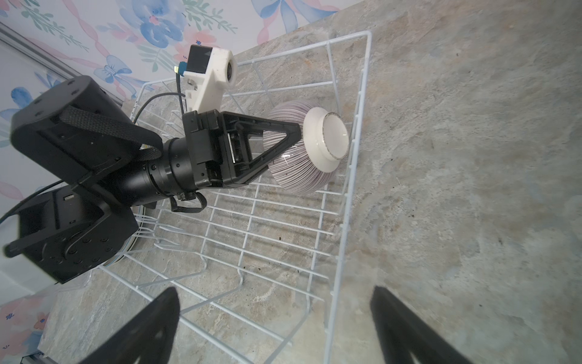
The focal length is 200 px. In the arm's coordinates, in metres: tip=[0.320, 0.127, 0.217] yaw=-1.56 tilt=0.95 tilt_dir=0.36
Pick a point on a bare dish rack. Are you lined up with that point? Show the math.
Bare dish rack: at (300, 229)
Spot straight below the gripper: (340, 283)
Gap right in the image ≈ -0.050 m
Gap up in the image ≈ 0.070 m
Image right, in the arm's axes = (cos(yaw), sin(yaw)) = (cos(-1.56), sin(-1.56)) = (0.011, -1.000)
Image up, in the arm's axes = (-sin(yaw), cos(yaw)) = (1.000, 0.011)
Move = gap right × image right + gap up × image up = -0.050 × (0.011, -1.000) + 0.070 × (1.000, 0.011) = (0.069, 0.051) m
Target = tip + move = (0.320, 0.127) + (0.069, 0.051) = (0.389, 0.178) m
Distance to move = √(0.069² + 0.051²) = 0.086 m
Lined up (within 0.02 m)? 0.086 ≥ 0.02, so no
